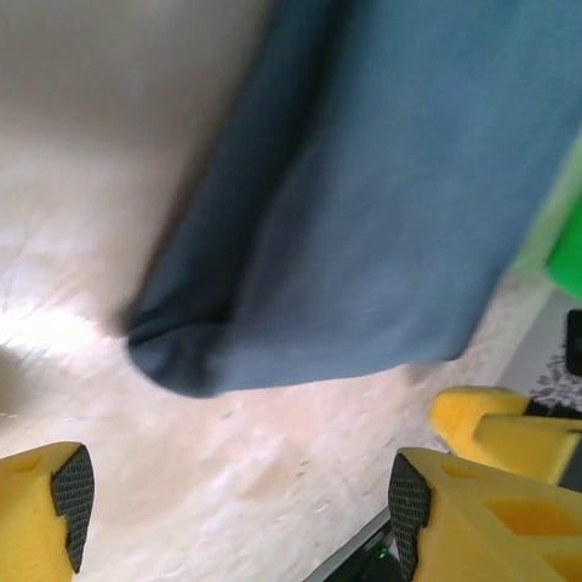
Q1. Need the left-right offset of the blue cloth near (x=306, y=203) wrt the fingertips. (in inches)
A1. right 0.6 inches

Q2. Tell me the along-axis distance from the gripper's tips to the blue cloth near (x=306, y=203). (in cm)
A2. roughly 3.8 centimetres

